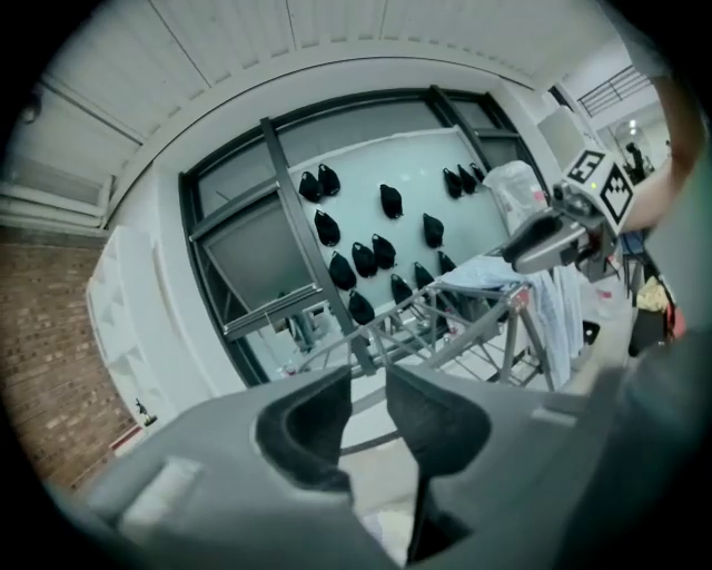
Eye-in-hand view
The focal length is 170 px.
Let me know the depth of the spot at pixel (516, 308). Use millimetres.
Around 315 millimetres

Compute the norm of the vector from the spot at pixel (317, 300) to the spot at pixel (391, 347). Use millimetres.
Around 652 millimetres

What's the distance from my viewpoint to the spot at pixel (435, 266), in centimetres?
Around 119.7 centimetres

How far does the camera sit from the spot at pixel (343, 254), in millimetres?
Around 1139 millimetres

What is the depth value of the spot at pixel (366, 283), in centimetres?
Around 115.9 centimetres

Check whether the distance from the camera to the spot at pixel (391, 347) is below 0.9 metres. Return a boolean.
False

